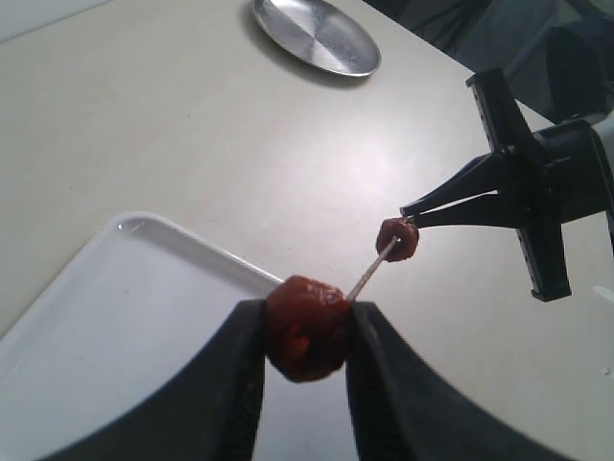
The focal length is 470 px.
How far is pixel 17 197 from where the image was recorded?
33.8 centimetres

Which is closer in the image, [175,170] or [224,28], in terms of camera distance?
[175,170]

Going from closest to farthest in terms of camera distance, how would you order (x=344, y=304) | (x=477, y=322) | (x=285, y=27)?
1. (x=344, y=304)
2. (x=477, y=322)
3. (x=285, y=27)

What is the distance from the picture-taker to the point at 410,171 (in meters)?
0.562

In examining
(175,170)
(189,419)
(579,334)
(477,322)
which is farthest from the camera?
(579,334)

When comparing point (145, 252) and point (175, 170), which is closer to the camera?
point (145, 252)

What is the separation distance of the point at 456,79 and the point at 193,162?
0.533m

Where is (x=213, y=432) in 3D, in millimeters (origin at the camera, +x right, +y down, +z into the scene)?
(-12, 30, 64)

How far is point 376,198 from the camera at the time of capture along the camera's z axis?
1.652 feet

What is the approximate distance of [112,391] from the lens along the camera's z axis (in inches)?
11.11

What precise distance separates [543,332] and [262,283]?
0.982 ft

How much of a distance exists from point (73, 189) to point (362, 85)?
16.14 inches

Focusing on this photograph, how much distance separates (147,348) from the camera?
1.004 feet

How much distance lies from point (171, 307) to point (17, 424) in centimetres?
10.7

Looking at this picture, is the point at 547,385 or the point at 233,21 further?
the point at 233,21

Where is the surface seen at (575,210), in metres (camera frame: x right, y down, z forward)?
(0.167, 0.001, 0.296)

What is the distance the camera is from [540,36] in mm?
1623

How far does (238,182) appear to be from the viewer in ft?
1.427

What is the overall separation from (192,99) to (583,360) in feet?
1.551

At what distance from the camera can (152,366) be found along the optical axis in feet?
0.985

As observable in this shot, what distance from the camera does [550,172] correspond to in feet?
0.967

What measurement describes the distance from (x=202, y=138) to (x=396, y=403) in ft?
1.338

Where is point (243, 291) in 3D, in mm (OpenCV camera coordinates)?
(-48, 63, 362)
